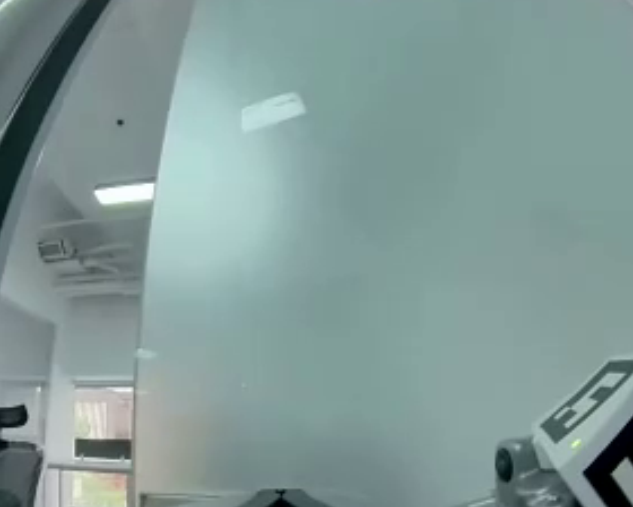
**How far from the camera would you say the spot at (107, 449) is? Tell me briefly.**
Around 3.14 metres.

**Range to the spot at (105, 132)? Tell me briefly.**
3.04 metres from the camera.

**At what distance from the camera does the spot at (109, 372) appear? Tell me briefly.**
That's 3.73 metres.

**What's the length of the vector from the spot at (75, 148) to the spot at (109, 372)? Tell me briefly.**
2.74 metres or so.

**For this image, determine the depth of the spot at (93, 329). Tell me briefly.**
I'd estimate 3.94 metres.

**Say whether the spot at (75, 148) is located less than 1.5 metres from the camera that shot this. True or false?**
False

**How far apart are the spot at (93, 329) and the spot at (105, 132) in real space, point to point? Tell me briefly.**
About 2.56 metres, straight-line.

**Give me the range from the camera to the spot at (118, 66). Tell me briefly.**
About 2.52 metres from the camera.

